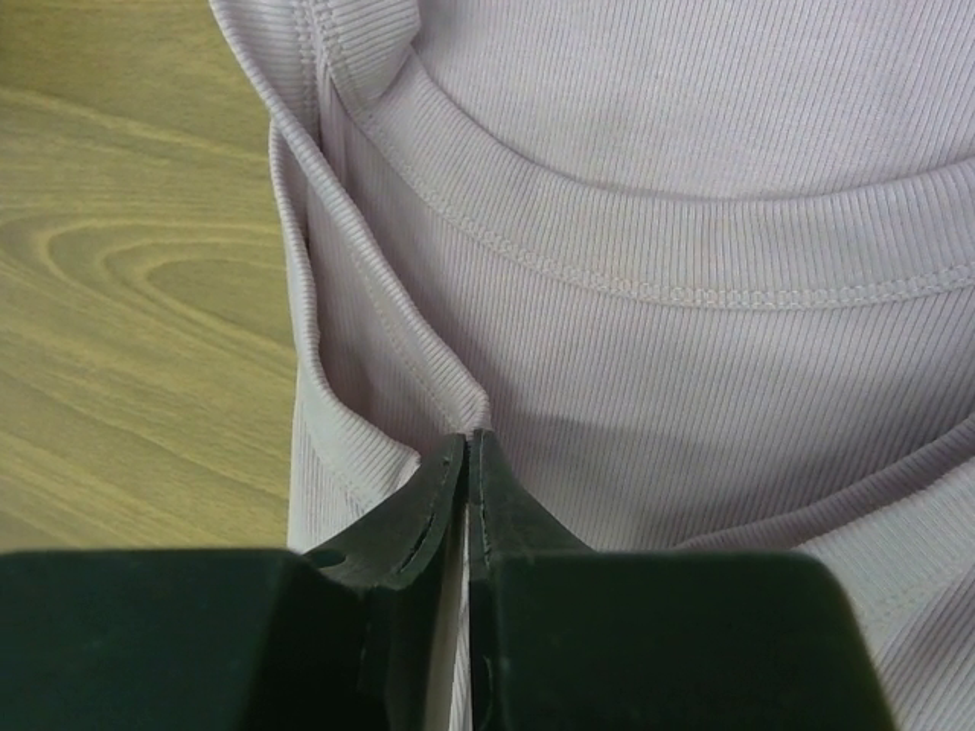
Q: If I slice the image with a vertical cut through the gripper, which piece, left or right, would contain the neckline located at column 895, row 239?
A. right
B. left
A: A
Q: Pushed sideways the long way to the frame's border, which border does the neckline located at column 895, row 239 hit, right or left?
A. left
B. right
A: A
